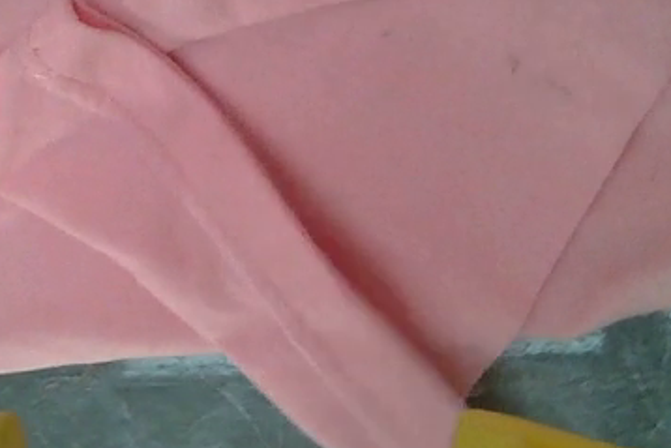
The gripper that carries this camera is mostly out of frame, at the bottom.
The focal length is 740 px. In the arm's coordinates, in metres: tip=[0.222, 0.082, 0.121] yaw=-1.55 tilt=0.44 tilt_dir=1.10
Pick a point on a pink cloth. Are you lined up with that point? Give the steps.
Pink cloth: at (342, 59)
Where the gripper would land: (394, 212)
Gap right in the image ≈ -0.015 m
Gap up in the image ≈ 0.039 m
Image right, in the arm's axes = (cos(yaw), sin(yaw)) = (cos(-1.55), sin(-1.55)) = (0.021, -1.000)
Image up, in the arm's axes = (-sin(yaw), cos(yaw)) = (1.000, 0.021)
Move = gap right · image right + gap up · image up = -0.015 · (0.021, -1.000) + 0.039 · (1.000, 0.021) = (0.039, 0.016) m
Goal = tip + move = (0.222, 0.082) + (0.039, 0.016) = (0.261, 0.098) m
Length of the move = √(0.039² + 0.016²) = 0.042 m
Lined up (within 0.02 m)? 0.042 ≥ 0.02, so no
